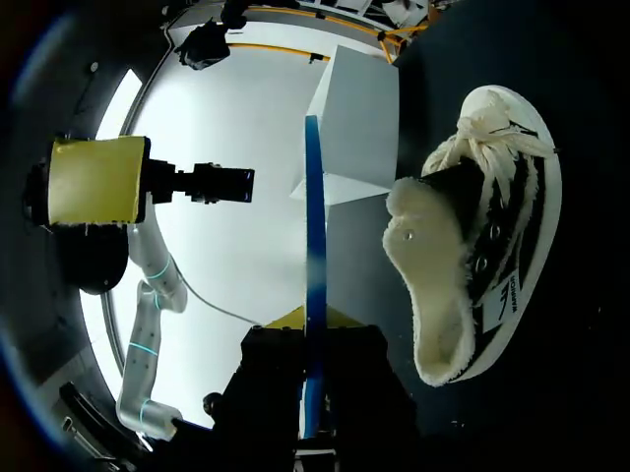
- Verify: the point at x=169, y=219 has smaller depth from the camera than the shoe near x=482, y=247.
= No.
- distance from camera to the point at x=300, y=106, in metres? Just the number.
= 1.365
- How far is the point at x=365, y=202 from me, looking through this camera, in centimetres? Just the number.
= 42.8
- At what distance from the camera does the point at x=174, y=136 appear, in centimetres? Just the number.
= 128.0
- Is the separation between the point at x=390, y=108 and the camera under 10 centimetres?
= No.
